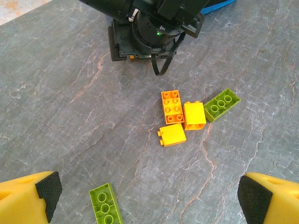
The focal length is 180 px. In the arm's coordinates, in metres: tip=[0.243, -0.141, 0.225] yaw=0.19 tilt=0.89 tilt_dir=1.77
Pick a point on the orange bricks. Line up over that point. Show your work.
Orange bricks: pixel (172, 106)
Spot straight below the gripper: (153, 192)
Error right in the image ≈ 0.035 m
Error up in the image ≈ 0.141 m
Image right, in the arm's axes = (cos(yaw), sin(yaw)) = (cos(0.19), sin(0.19)) = (0.982, 0.189)
Image up, in the arm's axes = (-sin(yaw), cos(yaw)) = (-0.189, 0.982)
Move = error right × image right + error up × image up = 0.035 × (0.982, 0.189) + 0.141 × (-0.189, 0.982) = (0.008, 0.145) m
Goal = tip + move = (0.243, -0.141) + (0.008, 0.145) = (0.251, 0.004) m
Distance to move = √(0.008² + 0.145²) = 0.145 m
Lined up before the move (within 0.02 m)? 0.145 ≥ 0.02, so no
